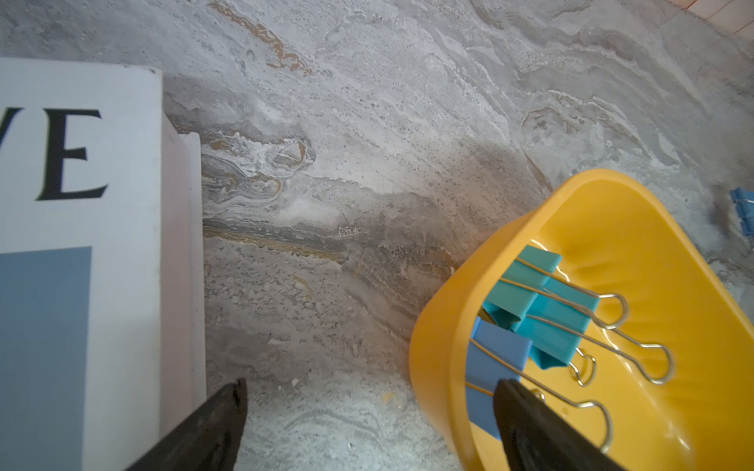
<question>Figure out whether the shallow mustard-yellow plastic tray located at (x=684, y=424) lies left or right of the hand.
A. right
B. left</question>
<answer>A. right</answer>
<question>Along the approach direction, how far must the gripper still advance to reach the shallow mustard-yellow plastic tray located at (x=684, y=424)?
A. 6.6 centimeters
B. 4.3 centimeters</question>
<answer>B. 4.3 centimeters</answer>
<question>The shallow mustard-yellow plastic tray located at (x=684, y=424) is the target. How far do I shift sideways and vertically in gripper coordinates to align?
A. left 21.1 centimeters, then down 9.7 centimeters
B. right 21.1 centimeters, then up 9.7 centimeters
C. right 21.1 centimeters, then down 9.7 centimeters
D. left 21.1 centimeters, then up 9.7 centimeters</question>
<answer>C. right 21.1 centimeters, then down 9.7 centimeters</answer>
